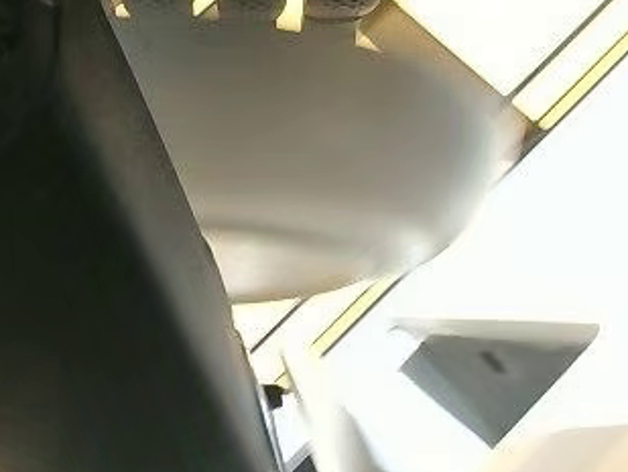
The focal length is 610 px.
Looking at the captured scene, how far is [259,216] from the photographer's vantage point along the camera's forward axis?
0.433ft

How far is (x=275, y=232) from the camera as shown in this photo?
0.139m

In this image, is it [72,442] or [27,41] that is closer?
[27,41]

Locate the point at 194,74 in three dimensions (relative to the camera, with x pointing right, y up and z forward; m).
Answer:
(-0.022, 0.030, 0.111)

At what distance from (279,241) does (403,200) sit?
0.031 metres

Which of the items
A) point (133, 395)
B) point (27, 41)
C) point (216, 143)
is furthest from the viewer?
point (216, 143)

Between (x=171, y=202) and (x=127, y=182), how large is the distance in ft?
0.036

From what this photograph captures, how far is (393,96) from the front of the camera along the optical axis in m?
0.130

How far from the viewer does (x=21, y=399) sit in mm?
65

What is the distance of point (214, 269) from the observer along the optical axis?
8.2cm

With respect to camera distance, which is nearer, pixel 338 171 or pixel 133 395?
pixel 133 395

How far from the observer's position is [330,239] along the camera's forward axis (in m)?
0.149

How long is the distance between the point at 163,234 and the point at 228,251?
0.076 metres

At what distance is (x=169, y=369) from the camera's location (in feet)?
0.221

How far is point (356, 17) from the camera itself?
0.383 ft

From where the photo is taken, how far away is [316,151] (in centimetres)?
12.9

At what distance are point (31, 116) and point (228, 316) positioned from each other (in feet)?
0.132

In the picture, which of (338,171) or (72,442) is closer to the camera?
(72,442)

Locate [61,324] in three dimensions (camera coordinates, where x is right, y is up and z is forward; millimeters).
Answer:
(-26, -9, 60)

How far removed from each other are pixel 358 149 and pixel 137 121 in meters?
0.079

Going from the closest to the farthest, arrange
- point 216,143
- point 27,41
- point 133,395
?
point 27,41, point 133,395, point 216,143

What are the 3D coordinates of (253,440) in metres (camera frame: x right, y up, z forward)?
(-0.008, -0.027, 0.084)
